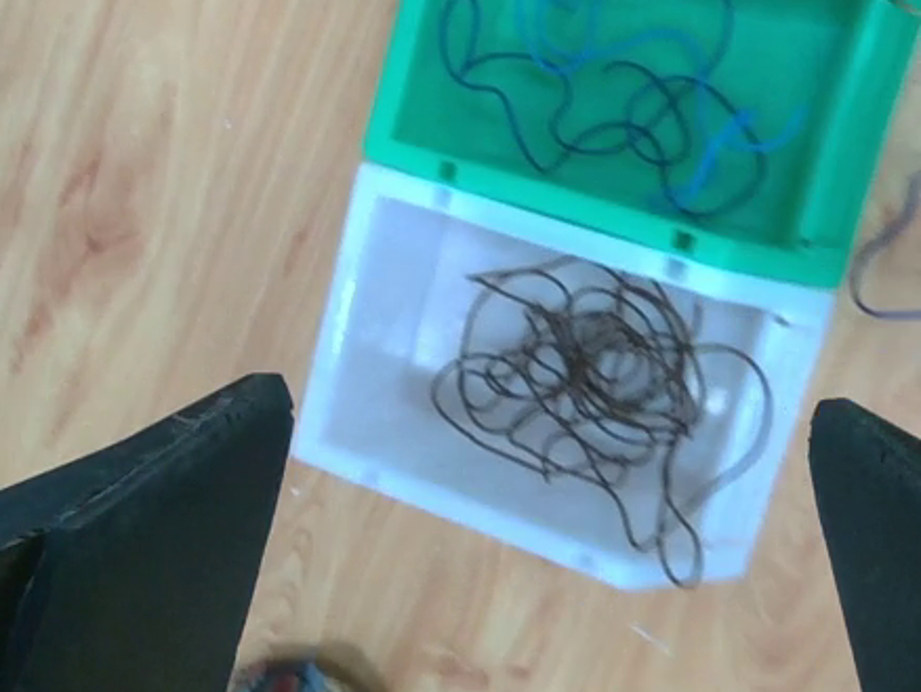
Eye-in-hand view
What's the lateral misalignment of the white bin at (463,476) relative to the jaws? Answer in cm.
left 3.5
Compute the distance along the gripper's forward axis from the finger tips to the white bin. Answer in cm. Digits only.
9.2
